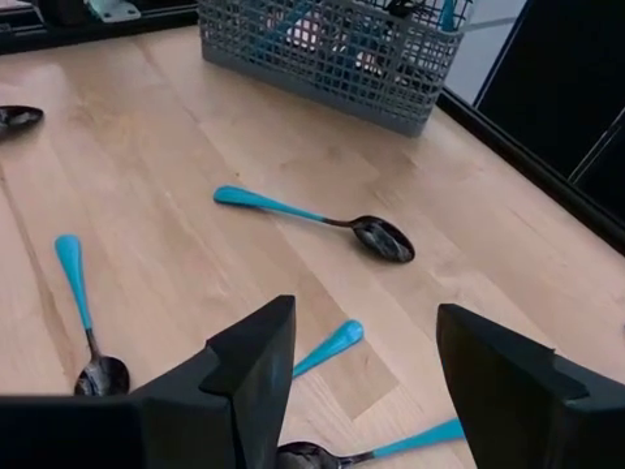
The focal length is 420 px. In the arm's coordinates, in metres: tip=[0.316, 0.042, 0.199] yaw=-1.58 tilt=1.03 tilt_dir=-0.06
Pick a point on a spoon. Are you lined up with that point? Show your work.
Spoon: at (382, 236)
Spot straight below the gripper: (320, 467)
Gap right in the image ≈ 0.053 m
Gap up in the image ≈ 0.191 m
Image right, in the arm's axes = (cos(yaw), sin(yaw)) = (cos(-1.58), sin(-1.58)) = (-0.009, -1.000)
Image up, in the arm's axes = (-sin(yaw), cos(yaw)) = (1.000, -0.009)
Move = gap right × image right + gap up × image up = 0.053 × (-0.009, -1.000) + 0.191 × (1.000, -0.009) = (0.191, -0.055) m
Target = tip + move = (0.316, 0.042) + (0.191, -0.055) = (0.507, -0.013) m
Distance to move = √(0.191² + (-0.055)²) = 0.199 m
Lined up (within 0.02 m)? 0.199 ≥ 0.02, so no
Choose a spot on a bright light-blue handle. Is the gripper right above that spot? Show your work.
Bright light-blue handle: at (69, 246)
Spot straight below the gripper: (320, 467)
Gap right in the image ≈ -0.212 m
Gap up in the image ≈ 0.155 m
Image right, in the arm's axes = (cos(yaw), sin(yaw)) = (cos(-1.58), sin(-1.58)) = (-0.009, -1.000)
Image up, in the arm's axes = (-sin(yaw), cos(yaw)) = (1.000, -0.009)
Move = gap right × image right + gap up × image up = -0.212 × (-0.009, -1.000) + 0.155 × (1.000, -0.009) = (0.157, 0.211) m
Target = tip + move = (0.316, 0.042) + (0.157, 0.211) = (0.473, 0.253) m
Distance to move = √(0.157² + 0.211²) = 0.263 m
Lined up (within 0.02 m)? 0.263 ≥ 0.02, so no
